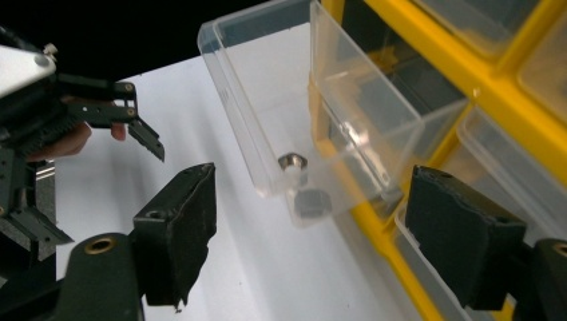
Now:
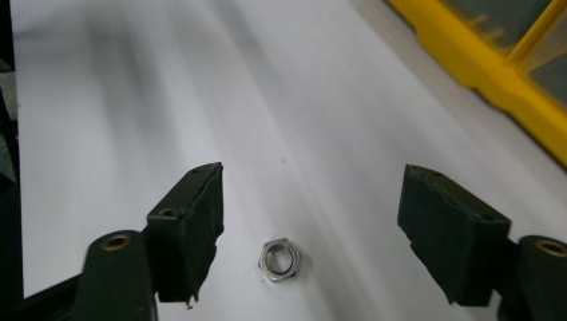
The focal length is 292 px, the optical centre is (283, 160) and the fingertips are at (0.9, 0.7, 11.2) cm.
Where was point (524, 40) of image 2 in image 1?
[394, 213]
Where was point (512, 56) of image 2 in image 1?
[387, 225]
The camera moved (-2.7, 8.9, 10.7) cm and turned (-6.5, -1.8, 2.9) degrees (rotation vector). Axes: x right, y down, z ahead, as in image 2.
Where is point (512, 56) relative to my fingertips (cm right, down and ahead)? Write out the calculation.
Same point in image 1: (387, 225)
Lens distortion: small
With the camera's turn undone = (387, 225) rotated by (6.5, 1.8, -2.9) degrees = (398, 186)
Parallax in y = 186 - 56 = 130 px
Pixels from centre = 186 - 160 = 26 px
Depth = (focal length * move down - pixels from centre * move ahead) / parallax = (292 * 8.9 - 26 * 10.7) / 130 = (2598.8 - 278.2) / 130 = 2320.6 / 130 = 17.9 cm
Right of the camera ≈ 14.3 cm
Down from the camera ≈ -6.4 cm
Offset = (right, down, depth) - fingertips = (14.3, -6.4, 17.9) - (0.9, 0.7, 11.2) = (13.4, -7.1, 6.7) cm
Between the fingers? no
